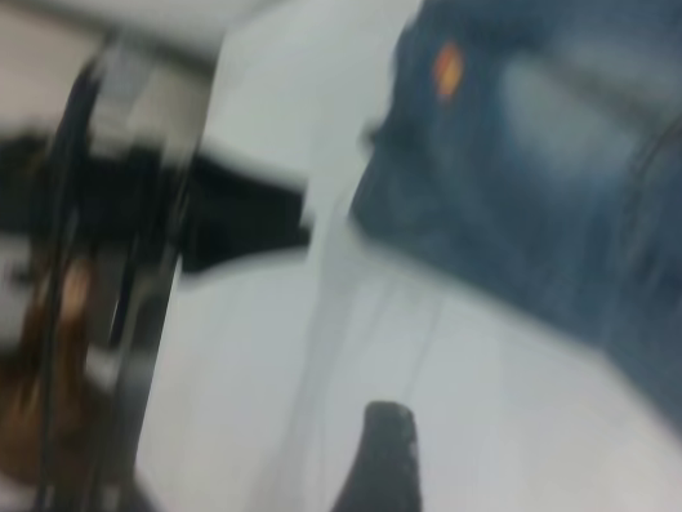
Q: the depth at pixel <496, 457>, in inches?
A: 16.7 in.
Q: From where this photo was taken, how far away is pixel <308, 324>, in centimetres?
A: 64.8 cm.
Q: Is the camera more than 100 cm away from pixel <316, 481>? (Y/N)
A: N.
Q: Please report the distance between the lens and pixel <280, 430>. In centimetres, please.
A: 66.3 cm.
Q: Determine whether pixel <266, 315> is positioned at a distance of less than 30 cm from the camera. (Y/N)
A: N.
